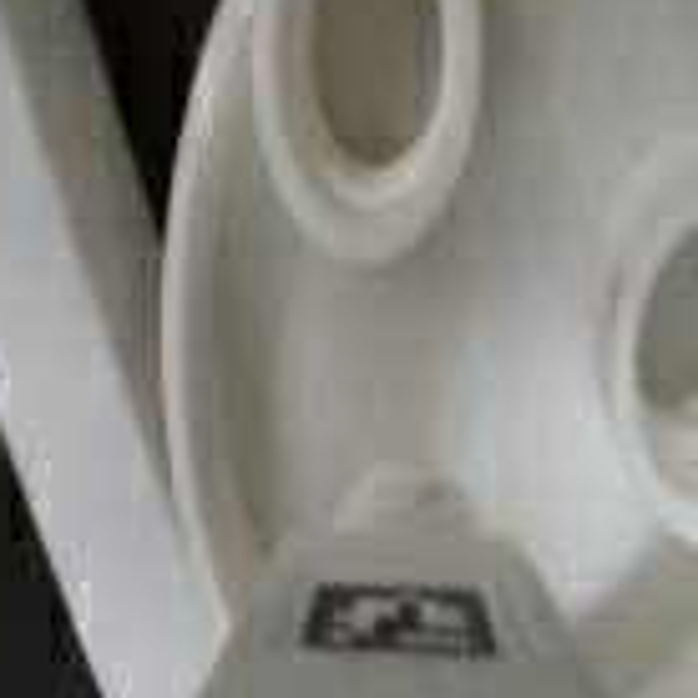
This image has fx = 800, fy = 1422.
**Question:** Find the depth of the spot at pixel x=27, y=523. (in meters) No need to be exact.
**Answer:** 0.16 m

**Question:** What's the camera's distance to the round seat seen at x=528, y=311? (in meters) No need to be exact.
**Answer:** 0.14 m

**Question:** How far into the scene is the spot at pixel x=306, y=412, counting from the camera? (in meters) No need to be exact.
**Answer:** 0.15 m

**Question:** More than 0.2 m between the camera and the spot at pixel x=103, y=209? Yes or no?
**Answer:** No

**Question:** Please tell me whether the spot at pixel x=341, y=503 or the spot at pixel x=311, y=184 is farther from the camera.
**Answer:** The spot at pixel x=341, y=503

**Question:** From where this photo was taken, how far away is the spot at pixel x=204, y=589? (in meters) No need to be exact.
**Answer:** 0.13 m

